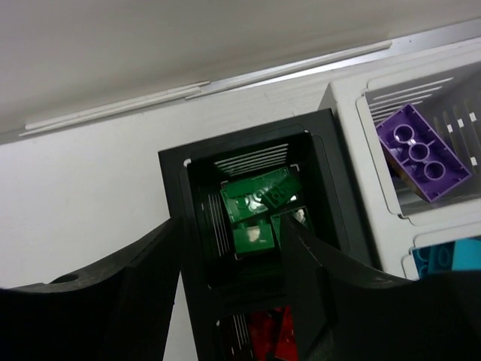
Query: What is the longest dimension of the purple two-by-four brick?
Result: It's about 6.3 cm long.
